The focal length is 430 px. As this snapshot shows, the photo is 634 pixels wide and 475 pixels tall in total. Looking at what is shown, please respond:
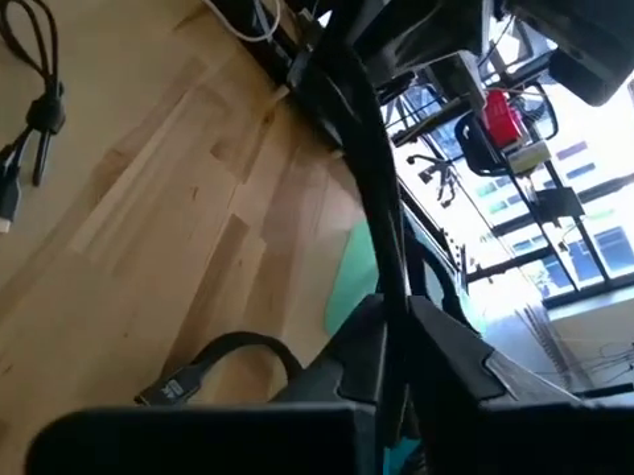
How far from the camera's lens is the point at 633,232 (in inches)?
153.80

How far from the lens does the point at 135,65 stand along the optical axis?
36.6cm

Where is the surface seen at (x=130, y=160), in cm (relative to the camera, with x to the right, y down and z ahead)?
(-13.5, -5.6, 32.7)

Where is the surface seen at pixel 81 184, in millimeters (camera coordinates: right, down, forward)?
(-150, -34, 291)

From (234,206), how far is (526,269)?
16.111ft

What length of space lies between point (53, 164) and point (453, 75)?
812mm

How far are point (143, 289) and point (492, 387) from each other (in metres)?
0.274

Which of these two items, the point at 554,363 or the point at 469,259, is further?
the point at 554,363

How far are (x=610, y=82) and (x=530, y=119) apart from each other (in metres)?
2.714

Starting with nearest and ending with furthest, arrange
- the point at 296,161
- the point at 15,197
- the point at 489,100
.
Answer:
1. the point at 15,197
2. the point at 296,161
3. the point at 489,100

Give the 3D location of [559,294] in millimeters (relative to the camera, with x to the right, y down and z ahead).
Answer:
(2747, 651, 4592)

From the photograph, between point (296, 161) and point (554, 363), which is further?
point (554, 363)

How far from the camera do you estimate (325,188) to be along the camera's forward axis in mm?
528

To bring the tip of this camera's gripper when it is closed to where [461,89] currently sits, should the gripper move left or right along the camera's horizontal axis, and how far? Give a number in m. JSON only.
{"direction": "right", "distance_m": 0.291}

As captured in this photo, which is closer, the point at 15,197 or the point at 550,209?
the point at 15,197

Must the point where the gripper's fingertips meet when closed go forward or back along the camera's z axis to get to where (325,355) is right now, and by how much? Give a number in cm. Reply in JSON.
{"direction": "back", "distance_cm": 3.5}

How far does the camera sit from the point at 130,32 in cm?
37.7

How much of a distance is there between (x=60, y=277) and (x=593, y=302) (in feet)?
16.833

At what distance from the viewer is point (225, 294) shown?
346 millimetres

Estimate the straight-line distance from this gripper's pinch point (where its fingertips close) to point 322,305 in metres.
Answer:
0.333

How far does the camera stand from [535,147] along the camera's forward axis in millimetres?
2199

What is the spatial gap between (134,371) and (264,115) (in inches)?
12.22

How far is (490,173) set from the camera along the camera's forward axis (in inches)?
121.02

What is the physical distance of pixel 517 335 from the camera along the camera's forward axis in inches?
146.75

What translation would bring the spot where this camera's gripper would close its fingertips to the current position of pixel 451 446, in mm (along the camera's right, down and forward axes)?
(0, 15, -41)

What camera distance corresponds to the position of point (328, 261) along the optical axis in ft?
1.555

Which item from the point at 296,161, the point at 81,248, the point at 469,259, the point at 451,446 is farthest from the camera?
the point at 469,259
